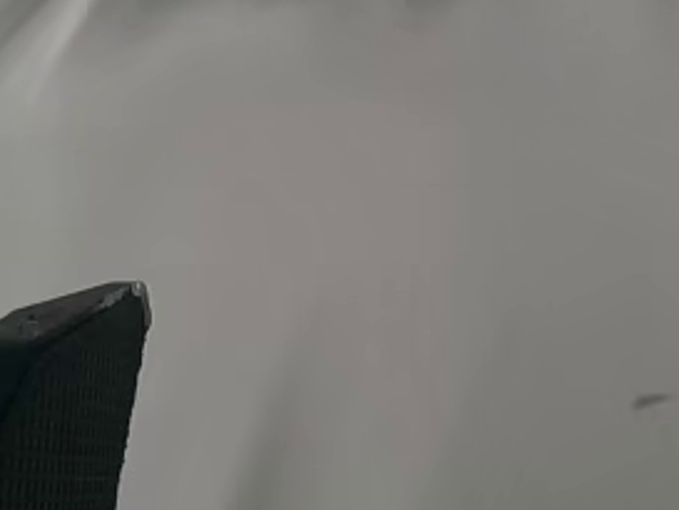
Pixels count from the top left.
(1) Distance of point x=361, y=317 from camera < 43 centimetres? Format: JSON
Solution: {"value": true}
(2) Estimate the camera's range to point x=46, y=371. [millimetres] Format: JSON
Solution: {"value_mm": 78}
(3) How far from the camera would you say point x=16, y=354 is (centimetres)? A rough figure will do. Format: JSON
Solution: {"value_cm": 8}
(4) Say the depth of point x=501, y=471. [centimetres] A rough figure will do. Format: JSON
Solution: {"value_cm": 17}
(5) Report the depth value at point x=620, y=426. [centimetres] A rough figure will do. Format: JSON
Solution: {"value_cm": 17}
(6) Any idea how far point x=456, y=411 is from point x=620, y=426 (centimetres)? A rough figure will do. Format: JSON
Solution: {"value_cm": 3}
